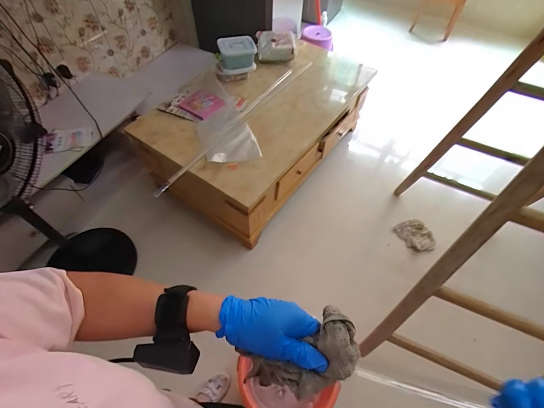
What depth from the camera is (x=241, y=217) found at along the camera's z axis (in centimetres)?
139.3

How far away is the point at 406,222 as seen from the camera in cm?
164.7

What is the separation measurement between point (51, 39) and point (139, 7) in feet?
1.615

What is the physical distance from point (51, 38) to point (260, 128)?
102.4cm

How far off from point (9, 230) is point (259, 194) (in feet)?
3.391

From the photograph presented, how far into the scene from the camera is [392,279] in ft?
5.137

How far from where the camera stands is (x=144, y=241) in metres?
1.611

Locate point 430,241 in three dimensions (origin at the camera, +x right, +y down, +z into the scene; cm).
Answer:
(89.0, 21.2, 159.4)

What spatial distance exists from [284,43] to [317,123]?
1.929 feet

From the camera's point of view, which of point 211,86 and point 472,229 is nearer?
point 472,229

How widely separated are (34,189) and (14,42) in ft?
2.084

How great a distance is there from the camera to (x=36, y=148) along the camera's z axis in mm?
1277

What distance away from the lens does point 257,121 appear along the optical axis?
4.723ft

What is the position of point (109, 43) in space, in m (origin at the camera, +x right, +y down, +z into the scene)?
(-0.863, -0.859, 1.558)

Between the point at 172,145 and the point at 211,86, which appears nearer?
the point at 172,145

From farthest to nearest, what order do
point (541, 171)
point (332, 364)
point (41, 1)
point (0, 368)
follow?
point (41, 1) → point (541, 171) → point (332, 364) → point (0, 368)

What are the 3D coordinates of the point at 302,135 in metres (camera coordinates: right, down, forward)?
(0.147, -0.328, 1.381)

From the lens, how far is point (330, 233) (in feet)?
5.929

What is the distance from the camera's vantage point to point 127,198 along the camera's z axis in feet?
5.068

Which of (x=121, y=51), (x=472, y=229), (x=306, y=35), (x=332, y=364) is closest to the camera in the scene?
(x=332, y=364)

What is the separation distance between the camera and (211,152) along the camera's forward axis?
134.5 centimetres

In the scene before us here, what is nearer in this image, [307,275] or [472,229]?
[472,229]

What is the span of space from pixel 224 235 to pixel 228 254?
0.158 m
